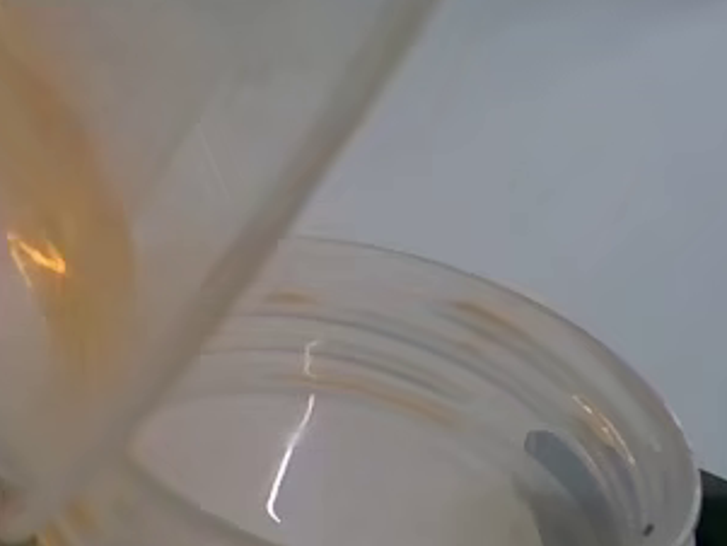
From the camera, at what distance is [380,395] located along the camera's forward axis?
0.092 m

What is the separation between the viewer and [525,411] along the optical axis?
0.088m

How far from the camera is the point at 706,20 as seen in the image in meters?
0.927

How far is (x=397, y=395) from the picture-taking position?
0.091m

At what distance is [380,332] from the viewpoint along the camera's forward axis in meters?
0.093
